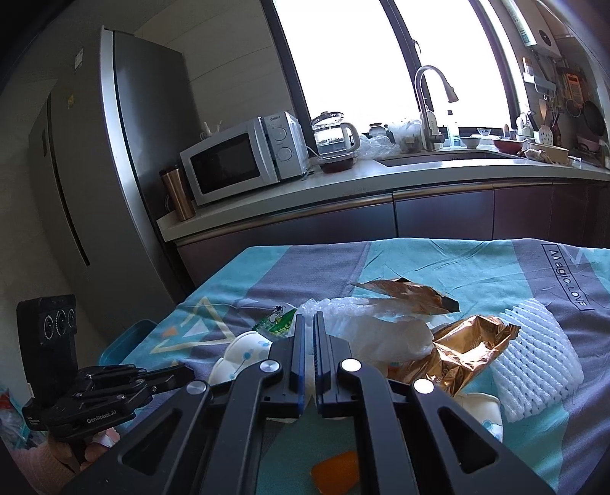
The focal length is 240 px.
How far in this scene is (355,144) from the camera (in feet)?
2.866

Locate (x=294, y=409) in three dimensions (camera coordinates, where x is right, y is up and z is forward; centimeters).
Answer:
(-0.4, -4.8, 6.6)

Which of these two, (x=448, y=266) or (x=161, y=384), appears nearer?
(x=161, y=384)

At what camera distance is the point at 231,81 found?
35.15 inches

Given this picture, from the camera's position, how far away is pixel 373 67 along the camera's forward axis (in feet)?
2.931

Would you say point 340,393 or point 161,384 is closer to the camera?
point 340,393

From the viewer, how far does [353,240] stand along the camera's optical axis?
65.2 centimetres

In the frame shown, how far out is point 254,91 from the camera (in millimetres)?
922

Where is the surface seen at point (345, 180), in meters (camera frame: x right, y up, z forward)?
(0.103, 0.221, 0.588)

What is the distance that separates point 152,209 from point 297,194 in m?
0.531

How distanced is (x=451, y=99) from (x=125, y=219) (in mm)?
1264

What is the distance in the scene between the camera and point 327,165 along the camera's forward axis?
0.788 meters

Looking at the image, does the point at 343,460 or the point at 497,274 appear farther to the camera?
the point at 497,274

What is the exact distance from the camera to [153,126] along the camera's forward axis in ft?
2.206

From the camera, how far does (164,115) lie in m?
0.733

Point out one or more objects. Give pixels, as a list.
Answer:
- gold wrapper [465, 350]

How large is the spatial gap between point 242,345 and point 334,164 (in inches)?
28.89

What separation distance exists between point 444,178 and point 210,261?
76.9cm
